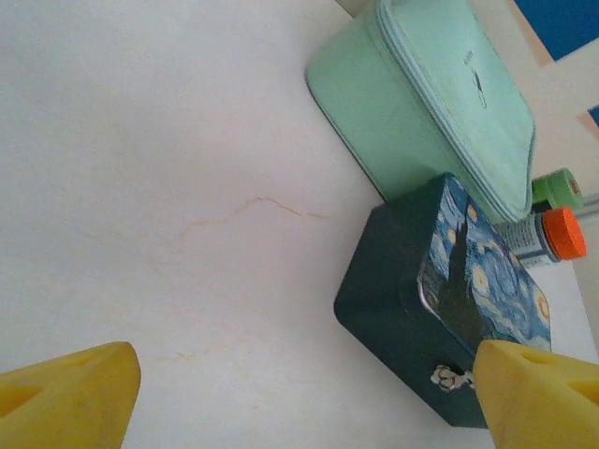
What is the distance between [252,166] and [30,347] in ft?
0.529

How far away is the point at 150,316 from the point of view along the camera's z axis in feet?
0.599

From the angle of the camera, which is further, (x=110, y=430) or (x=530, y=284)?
(x=530, y=284)

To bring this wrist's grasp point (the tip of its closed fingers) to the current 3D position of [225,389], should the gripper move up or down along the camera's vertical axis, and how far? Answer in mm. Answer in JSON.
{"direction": "down", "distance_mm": 53}

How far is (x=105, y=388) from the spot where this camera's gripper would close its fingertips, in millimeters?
46

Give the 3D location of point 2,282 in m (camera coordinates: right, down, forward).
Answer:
(-0.123, 0.024, 0.150)

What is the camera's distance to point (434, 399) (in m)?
0.286

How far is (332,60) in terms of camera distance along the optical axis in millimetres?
301

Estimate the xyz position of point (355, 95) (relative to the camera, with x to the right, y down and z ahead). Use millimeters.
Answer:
(46, -107, 306)

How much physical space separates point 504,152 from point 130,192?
12.79 inches

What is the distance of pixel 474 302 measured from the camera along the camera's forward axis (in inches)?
9.62

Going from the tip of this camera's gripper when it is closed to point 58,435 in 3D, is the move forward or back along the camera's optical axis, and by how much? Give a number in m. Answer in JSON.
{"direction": "back", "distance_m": 0.028}

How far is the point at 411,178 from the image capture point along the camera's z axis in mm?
322

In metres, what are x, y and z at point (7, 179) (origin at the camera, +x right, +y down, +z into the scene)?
(-0.130, -0.020, 0.162)

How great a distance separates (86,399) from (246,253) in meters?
0.159

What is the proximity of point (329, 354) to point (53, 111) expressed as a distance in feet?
0.705

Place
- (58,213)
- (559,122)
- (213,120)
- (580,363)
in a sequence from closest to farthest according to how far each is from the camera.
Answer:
(580,363)
(58,213)
(213,120)
(559,122)

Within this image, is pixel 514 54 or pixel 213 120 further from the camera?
pixel 514 54

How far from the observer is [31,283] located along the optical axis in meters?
0.156

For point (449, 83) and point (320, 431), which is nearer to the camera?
point (320, 431)

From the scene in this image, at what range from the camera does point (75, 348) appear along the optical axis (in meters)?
0.159

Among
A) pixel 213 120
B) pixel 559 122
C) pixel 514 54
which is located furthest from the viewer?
pixel 559 122

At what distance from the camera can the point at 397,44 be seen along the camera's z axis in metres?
0.270

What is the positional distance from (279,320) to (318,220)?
8.7 cm

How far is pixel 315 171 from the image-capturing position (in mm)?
300

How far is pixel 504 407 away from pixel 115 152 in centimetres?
20.3

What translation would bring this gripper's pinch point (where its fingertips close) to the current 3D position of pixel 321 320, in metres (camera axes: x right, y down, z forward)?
(0.013, 0.032, 0.160)
